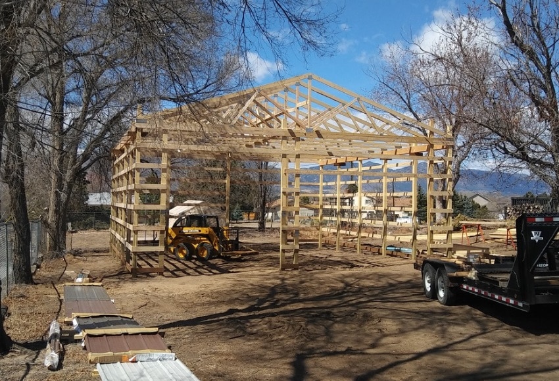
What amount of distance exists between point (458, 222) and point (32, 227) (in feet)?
67.9

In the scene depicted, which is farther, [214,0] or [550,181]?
[550,181]

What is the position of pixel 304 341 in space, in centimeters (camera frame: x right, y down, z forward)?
(38, 227, 758)

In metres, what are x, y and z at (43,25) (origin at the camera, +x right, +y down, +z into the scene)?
(-3.40, -2.38, 7.23)

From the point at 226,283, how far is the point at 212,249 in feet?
15.4

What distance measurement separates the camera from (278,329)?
8250 millimetres

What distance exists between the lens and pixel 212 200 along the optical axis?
36594mm

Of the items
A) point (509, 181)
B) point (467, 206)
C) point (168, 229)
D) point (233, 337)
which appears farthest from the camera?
point (467, 206)

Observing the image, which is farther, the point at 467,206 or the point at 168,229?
the point at 467,206

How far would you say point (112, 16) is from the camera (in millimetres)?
6379

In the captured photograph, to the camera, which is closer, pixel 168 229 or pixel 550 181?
pixel 550 181

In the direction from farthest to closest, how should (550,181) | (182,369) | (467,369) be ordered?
(550,181), (467,369), (182,369)

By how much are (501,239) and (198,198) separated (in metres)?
20.4

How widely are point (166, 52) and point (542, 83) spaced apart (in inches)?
312

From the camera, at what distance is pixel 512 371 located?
627 cm

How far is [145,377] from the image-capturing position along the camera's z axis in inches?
197

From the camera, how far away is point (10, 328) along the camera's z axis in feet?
26.3

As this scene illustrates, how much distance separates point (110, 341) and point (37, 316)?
149 inches

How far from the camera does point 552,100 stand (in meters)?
10.2

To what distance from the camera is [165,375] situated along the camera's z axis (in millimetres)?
5059

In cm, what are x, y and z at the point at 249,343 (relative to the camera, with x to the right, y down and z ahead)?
(-45, 229, 752)

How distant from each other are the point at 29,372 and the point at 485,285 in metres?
6.93

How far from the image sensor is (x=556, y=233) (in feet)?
23.2
